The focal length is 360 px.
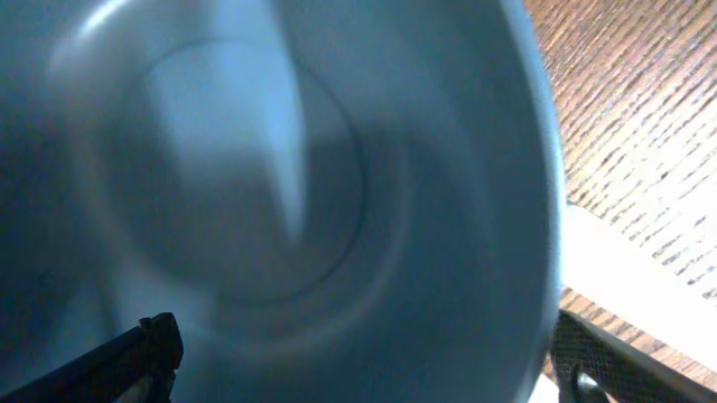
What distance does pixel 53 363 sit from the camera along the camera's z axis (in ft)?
0.39

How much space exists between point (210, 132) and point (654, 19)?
13.1 cm

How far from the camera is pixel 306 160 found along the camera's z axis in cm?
11.8

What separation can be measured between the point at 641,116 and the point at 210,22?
0.13m

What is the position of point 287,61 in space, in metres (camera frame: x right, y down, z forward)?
(-0.021, -0.042, 0.110)

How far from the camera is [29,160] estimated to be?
0.13 meters

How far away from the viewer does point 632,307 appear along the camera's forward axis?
10.8 cm

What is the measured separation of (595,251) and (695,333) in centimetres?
3.9

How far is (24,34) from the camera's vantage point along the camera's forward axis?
118mm

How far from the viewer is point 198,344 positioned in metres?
0.13

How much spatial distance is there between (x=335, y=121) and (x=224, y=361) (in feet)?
0.31

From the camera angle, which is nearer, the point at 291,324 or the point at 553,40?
the point at 553,40

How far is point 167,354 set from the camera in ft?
0.30

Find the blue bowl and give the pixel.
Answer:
(280, 168)

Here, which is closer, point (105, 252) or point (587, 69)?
point (587, 69)

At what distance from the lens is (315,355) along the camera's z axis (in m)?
0.12

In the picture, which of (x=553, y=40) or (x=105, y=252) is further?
(x=105, y=252)

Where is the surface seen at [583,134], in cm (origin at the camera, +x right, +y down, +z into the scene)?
(6.5, -1.9, 10.3)
